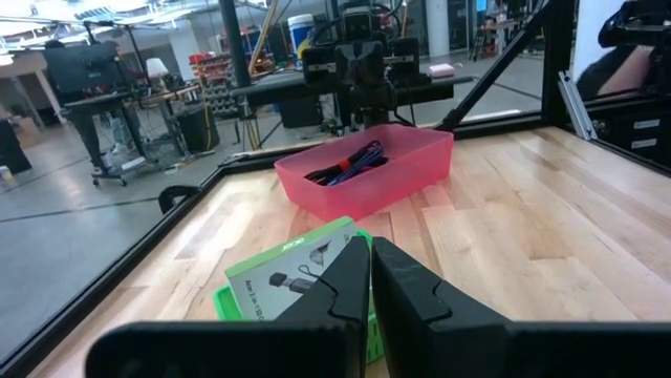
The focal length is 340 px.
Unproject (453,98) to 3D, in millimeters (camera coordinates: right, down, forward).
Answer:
(364, -298, 1072)

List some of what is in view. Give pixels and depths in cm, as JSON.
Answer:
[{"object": "green-white card", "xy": [294, 275], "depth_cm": 28.5}]

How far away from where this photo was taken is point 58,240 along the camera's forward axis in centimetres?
227.7

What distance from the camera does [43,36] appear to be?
3.728m

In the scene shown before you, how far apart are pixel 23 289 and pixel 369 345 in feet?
7.632

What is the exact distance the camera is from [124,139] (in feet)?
10.949

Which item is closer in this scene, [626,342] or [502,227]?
[626,342]

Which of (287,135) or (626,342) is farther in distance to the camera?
(287,135)

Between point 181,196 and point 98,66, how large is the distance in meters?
3.224

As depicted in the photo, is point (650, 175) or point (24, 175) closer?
point (650, 175)

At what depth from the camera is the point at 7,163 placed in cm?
371.2

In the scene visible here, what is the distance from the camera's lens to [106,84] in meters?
3.086

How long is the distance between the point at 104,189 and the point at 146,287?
3.349 meters

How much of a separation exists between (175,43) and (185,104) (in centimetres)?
92.0

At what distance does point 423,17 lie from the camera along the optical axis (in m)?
3.838

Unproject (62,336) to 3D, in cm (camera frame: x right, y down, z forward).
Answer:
(-29.9, 15.6, 36.4)

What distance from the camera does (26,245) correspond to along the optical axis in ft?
7.588

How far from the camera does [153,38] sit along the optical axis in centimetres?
386.3
